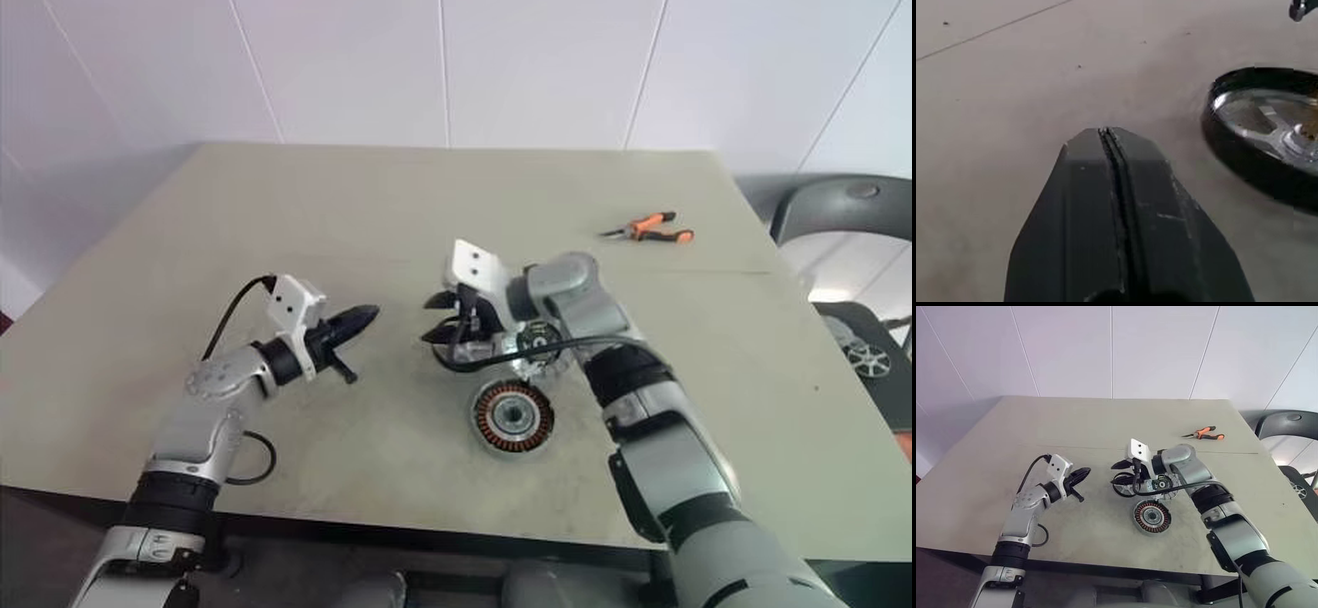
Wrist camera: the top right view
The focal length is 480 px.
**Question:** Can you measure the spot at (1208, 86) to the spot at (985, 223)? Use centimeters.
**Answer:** approx. 12.6 cm

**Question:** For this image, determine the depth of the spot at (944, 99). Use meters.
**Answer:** approx. 0.221 m

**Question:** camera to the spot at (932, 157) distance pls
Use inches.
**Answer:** approx. 7.7 in

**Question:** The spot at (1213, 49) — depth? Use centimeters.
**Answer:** approx. 26.0 cm

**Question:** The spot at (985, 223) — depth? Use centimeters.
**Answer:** approx. 17.3 cm

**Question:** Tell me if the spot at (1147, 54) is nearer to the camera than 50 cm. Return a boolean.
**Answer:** true

